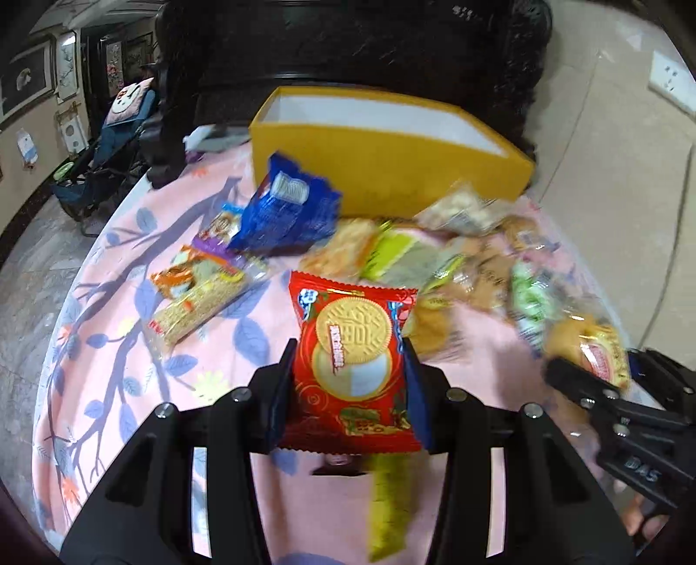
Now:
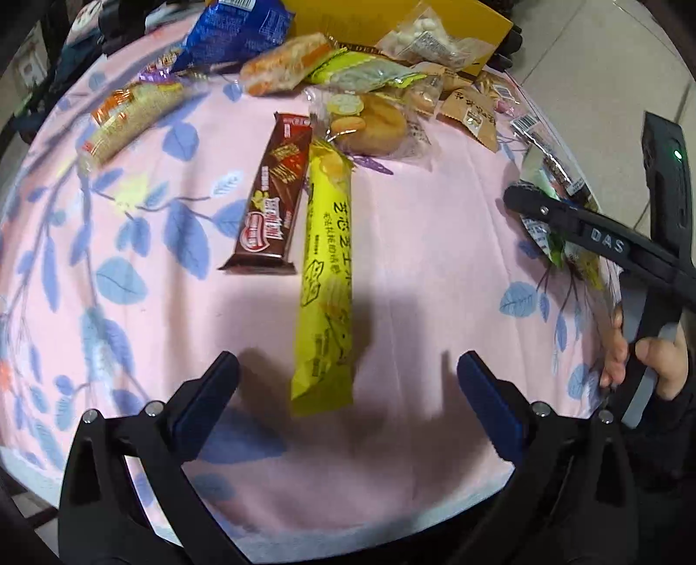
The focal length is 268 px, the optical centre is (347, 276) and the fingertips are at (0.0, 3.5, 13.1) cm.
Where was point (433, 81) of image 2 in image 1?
[468, 261]
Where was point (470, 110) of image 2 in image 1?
[498, 292]
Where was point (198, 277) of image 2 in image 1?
[289, 473]
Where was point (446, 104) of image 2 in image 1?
[478, 292]
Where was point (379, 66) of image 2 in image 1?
[423, 259]
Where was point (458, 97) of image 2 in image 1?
[488, 279]
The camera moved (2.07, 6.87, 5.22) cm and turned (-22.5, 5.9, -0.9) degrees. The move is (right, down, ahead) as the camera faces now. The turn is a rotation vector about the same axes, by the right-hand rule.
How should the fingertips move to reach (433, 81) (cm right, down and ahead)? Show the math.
Same point in image 1: (468, 261)
Lens distortion: too large to triangulate
Depth by eye: about 18.6 cm
Right of the camera: about 7.8 cm
Down from the camera: about -17.8 cm
Offset = (right, down, depth) - fingertips = (7.8, -17.8, 18.6) - (0.0, 3.5, 13.1) = (7.8, -21.3, 5.5) cm
Is that point where the fingertips would close? no
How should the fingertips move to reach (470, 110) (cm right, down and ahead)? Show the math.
Same point in image 1: (498, 292)
Lens distortion: too large to triangulate
Depth by eye: about 20.1 cm
Right of the camera: about 11.8 cm
Down from the camera: about -15.9 cm
Offset = (right, down, depth) - fingertips = (11.8, -15.9, 20.1) - (0.0, 3.5, 13.1) = (11.8, -19.4, 7.0) cm
Is that point where the fingertips would close? no
